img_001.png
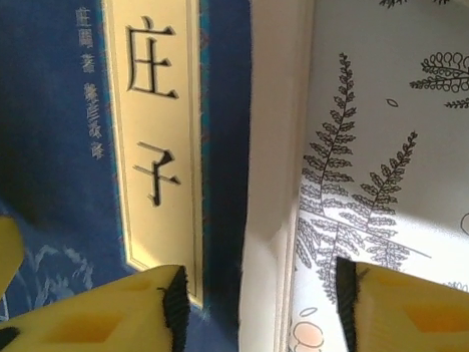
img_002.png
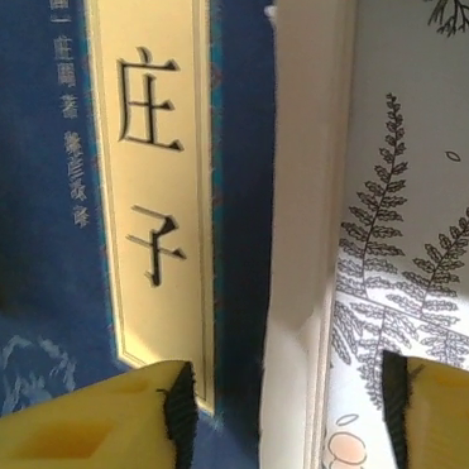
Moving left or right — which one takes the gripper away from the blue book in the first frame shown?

right

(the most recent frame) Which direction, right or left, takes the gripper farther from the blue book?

right

